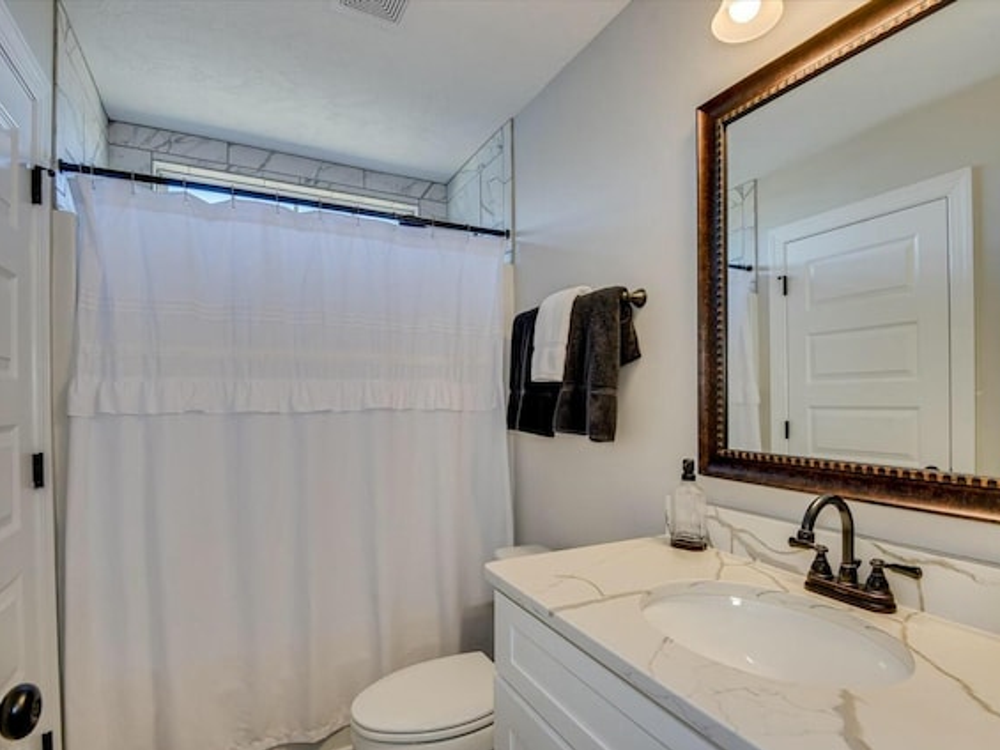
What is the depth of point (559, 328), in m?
1.71
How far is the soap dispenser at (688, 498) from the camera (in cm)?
125.7
